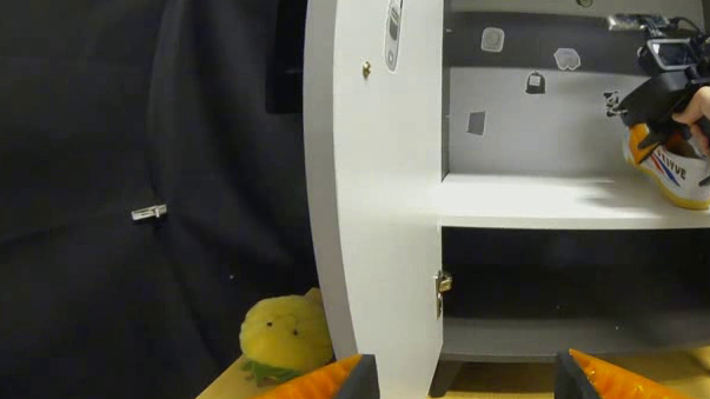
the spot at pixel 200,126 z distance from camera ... 852 mm
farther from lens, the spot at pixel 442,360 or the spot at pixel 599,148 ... the spot at pixel 599,148
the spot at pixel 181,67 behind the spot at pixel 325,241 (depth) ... 658 mm
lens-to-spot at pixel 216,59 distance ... 814 mm
